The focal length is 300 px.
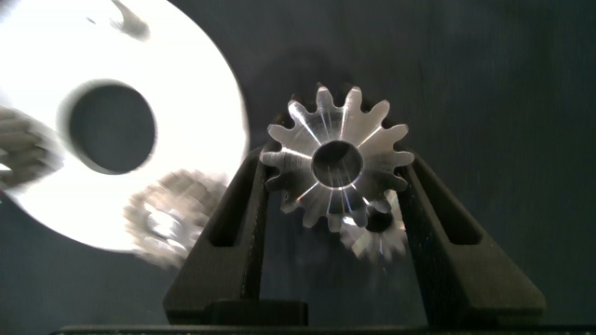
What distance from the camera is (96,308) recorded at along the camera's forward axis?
0.624 feet

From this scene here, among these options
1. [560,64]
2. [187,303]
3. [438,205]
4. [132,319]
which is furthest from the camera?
[132,319]

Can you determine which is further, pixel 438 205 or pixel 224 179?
pixel 224 179

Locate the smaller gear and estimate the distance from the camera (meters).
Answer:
[336,165], 0.104 meters

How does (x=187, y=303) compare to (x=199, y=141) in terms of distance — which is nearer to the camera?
(x=187, y=303)

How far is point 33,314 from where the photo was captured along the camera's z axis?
0.191 m

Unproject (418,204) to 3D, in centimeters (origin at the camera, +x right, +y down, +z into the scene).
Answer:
(3.5, 1.1, 9.0)

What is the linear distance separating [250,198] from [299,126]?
0.027 metres

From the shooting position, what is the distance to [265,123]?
16.2 cm

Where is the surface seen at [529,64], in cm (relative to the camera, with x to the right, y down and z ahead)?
(11.8, -5.4, 15.6)

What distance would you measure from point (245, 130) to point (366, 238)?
84 mm

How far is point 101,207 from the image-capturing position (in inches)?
6.67

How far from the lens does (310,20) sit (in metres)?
0.151

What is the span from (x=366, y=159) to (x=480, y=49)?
0.109 m

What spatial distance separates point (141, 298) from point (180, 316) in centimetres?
15.5

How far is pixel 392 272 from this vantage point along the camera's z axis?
18.5cm

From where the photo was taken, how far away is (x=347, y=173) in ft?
0.330

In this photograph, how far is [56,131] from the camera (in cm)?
15.8
